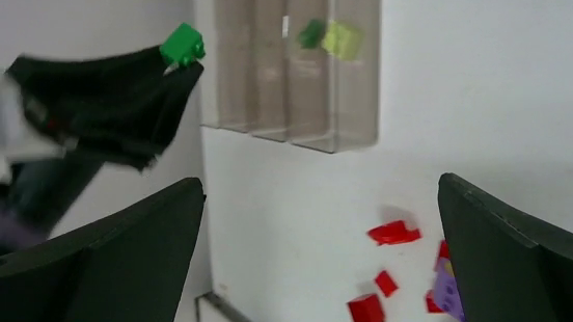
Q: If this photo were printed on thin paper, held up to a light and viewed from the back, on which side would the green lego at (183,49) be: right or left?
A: Right.
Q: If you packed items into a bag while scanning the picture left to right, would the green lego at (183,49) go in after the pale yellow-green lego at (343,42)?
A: No.
